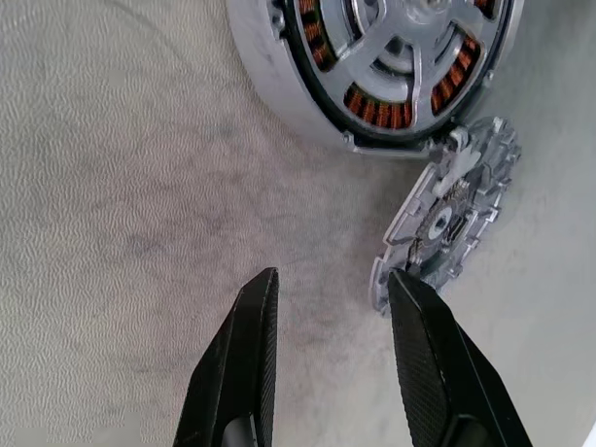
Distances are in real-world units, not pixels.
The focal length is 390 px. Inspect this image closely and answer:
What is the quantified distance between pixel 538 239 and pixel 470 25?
0.642 feet

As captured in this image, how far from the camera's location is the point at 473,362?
0.070 meters

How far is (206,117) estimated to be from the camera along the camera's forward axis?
4.25 inches

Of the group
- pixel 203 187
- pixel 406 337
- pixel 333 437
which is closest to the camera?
pixel 406 337

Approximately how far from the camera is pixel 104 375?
0.113 metres

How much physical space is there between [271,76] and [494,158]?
0.101 m

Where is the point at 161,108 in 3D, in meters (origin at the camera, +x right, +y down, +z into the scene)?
(-0.036, -0.030, 0.100)

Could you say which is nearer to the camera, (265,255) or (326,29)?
(326,29)

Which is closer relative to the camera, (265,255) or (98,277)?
(98,277)

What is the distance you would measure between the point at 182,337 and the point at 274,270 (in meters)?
0.051

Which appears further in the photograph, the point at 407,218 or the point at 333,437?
the point at 333,437

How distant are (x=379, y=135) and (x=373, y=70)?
19mm

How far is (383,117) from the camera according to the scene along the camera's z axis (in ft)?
0.376

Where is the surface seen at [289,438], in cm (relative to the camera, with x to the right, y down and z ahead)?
(-0.4, 9.6, 17.0)

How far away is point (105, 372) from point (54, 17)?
0.095 m

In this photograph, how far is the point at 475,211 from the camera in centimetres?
16.1

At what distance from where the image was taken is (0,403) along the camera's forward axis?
9.9cm

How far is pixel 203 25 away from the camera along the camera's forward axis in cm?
10.1

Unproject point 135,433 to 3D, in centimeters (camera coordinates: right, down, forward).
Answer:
(-5.4, 7.0, 12.4)

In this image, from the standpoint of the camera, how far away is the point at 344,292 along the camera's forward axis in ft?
0.542

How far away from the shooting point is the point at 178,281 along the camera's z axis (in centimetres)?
11.8

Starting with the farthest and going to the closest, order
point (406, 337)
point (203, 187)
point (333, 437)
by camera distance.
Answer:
point (333, 437) → point (203, 187) → point (406, 337)
